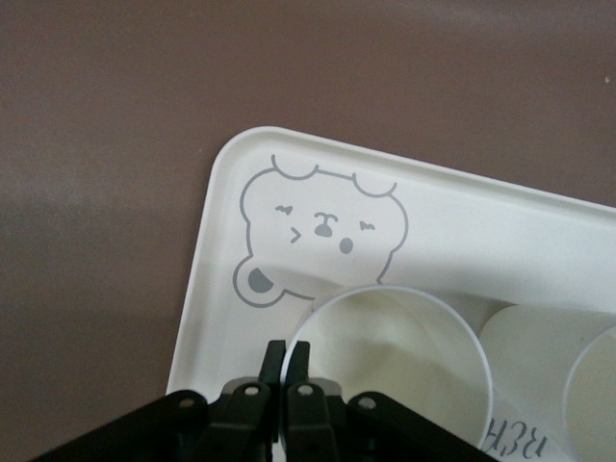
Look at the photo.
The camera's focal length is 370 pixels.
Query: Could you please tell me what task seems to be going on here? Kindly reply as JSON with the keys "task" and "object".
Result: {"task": "gripping or handling a cup on a tray", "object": "white cup"}
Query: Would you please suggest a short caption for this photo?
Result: Robot gripper at a white cup
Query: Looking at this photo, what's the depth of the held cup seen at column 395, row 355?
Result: Depth: 200mm.
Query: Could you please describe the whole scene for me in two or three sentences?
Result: A white tray with rounded corners and a grey cartoon animal face printed on it rests on a brown surface. Two white cups are on the tray, and the one on the right is partly out of view. A black gripper reaches in from the bottom, with its fingers at the rim of the other cup.
